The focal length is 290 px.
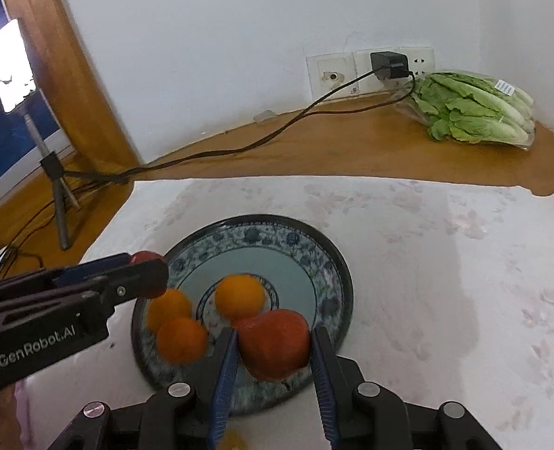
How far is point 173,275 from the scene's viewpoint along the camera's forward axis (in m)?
0.25

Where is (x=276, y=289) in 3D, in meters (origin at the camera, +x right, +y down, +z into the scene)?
(0.000, 0.050, 0.218)

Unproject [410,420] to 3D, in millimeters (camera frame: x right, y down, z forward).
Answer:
(38, 53, 60)

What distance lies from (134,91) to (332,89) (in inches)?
13.23

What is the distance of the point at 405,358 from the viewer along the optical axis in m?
0.16

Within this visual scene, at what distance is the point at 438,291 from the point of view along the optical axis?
18.8cm

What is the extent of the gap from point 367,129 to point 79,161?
1.584 ft

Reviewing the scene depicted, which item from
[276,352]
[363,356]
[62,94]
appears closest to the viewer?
[276,352]

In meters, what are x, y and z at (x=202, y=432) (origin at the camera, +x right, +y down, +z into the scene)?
(-0.020, 0.055, 0.060)

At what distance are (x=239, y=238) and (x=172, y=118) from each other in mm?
310

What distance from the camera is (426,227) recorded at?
0.768 feet

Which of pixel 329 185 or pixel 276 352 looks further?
pixel 329 185

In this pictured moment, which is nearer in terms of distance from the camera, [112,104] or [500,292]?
[500,292]

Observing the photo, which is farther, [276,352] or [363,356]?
[363,356]

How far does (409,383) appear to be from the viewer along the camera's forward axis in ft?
0.48

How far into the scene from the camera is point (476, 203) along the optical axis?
24.0cm

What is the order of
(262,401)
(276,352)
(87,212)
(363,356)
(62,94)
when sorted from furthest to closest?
(87,212) → (62,94) → (363,356) → (262,401) → (276,352)

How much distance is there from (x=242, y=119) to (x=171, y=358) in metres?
0.42

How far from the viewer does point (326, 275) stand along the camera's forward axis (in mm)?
210

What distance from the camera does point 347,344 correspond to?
7.02 inches

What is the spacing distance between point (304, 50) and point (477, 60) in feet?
1.29

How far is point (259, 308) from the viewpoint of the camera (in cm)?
19.5

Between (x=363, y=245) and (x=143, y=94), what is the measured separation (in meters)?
0.41
